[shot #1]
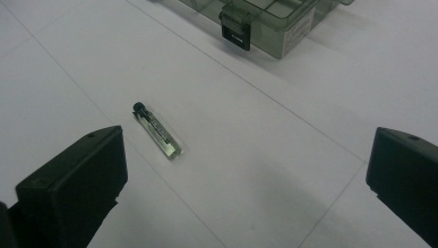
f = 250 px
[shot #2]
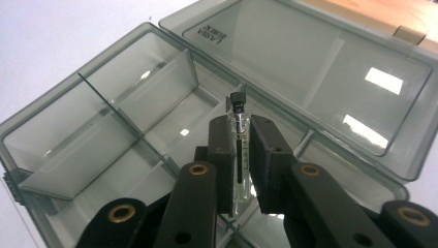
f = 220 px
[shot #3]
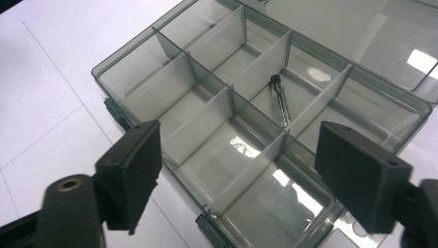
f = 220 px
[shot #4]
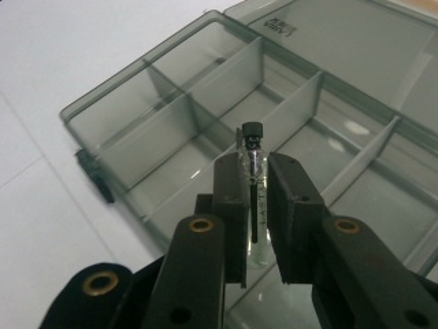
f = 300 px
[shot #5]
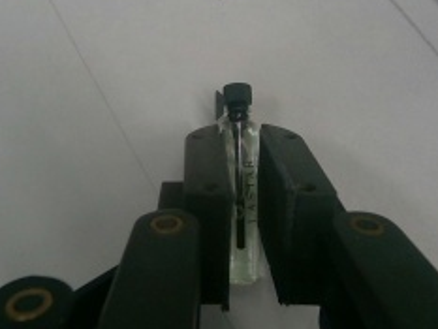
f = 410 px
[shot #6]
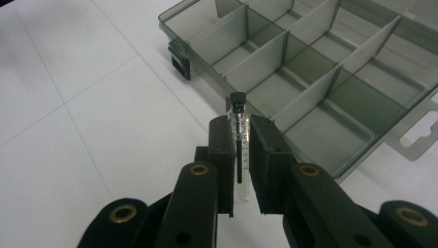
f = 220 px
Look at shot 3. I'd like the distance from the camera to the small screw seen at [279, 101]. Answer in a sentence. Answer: The small screw seen at [279, 101] sits about 179 mm away.
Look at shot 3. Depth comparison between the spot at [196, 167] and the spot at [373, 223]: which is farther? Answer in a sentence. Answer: The spot at [196, 167] is the farther one.
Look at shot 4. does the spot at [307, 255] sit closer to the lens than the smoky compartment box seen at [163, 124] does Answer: yes
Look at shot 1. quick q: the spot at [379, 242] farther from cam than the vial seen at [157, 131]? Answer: no
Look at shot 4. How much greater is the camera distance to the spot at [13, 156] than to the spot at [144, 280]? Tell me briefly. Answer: Approximately 162 mm.
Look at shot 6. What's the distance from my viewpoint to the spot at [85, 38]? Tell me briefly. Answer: 271 mm from the camera.
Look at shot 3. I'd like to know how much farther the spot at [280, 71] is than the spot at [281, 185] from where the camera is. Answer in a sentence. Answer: My estimate is 39 mm.
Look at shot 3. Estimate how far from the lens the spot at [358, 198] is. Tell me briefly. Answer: Estimated at 71 mm.
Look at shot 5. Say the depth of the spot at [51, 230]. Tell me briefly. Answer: Somewhere near 121 mm.
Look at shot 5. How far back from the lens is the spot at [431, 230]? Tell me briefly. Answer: Looks like 113 mm.
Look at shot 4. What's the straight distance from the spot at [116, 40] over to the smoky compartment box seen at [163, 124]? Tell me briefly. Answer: About 148 mm.
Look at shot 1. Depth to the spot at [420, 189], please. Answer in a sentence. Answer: It's roughly 72 mm from the lens.
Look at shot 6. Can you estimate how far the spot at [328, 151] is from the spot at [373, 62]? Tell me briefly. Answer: Roughly 94 mm in a straight line.
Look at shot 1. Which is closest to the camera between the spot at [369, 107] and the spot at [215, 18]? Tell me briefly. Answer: Looks like the spot at [369, 107].
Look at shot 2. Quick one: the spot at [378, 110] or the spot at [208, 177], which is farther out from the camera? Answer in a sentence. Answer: The farther one is the spot at [378, 110].
